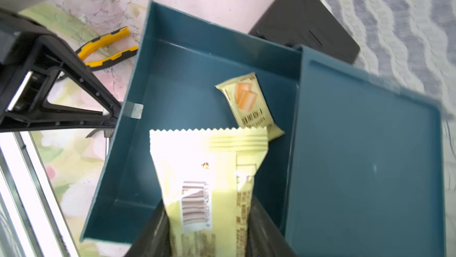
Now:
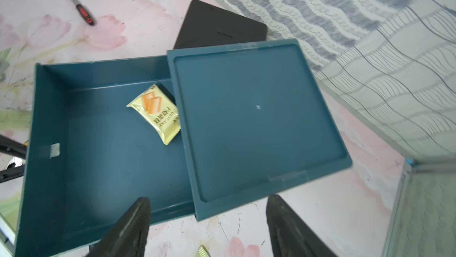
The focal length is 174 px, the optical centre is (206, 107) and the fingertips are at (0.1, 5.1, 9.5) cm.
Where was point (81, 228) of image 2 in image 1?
[133, 199]
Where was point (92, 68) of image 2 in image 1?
[194, 25]
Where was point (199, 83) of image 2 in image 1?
[323, 105]
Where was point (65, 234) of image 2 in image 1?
[117, 199]
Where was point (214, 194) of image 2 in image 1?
[302, 252]
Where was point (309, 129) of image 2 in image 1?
[415, 219]
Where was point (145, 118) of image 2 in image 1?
[233, 112]
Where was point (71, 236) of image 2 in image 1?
[122, 204]
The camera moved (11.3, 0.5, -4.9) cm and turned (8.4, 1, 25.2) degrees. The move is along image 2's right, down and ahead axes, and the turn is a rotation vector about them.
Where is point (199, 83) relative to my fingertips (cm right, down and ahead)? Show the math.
In image 1: (323, 105)
Lens distortion: small
Corrected for the turn = (323, 105) rotated by (-8.4, -1, -25.2) degrees = (311, 82)
Disparity in x = 311 - 199 = 112 px
Pixels from centre = 311 - 206 = 105 px
Depth = (focal length · move right - pixels from centre · move ahead) / disparity = (174 · 11.3 - 105 · (-4.9)) / 112 = (1966.2 - (-514.5)) / 112 = 2480.7 / 112 = 22.1 cm
Right of the camera ≈ -0.9 cm
Down from the camera ≈ -2.8 cm
From the fingertips = (right, down, depth) - fingertips = (-0.9, -2.8, 22.1) - (0.1, 5.1, 9.5) = (-1.0, -7.9, 12.6) cm
Between the fingers? no
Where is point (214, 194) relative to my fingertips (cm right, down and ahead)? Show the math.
In image 1: (302, 252)
Lens distortion: small
Corrected for the turn = (302, 252) rotated by (-8.4, -1, -25.2) degrees = (374, 234)
Disparity in x = 374 - 214 = 160 px
Pixels from centre = 374 - 206 = 168 px
Depth = (focal length · move right - pixels from centre · move ahead) / disparity = (174 · 11.3 - 168 · (-4.9)) / 160 = (1966.2 - (-823.2)) / 160 = 2789.4 / 160 = 17.4 cm
Right of the camera ≈ 0.7 cm
Down from the camera ≈ 8.2 cm
From the fingertips = (right, down, depth) - fingertips = (0.7, 8.2, 17.4) - (0.1, 5.1, 9.5) = (0.6, 3.1, 7.9) cm
Between the fingers? no
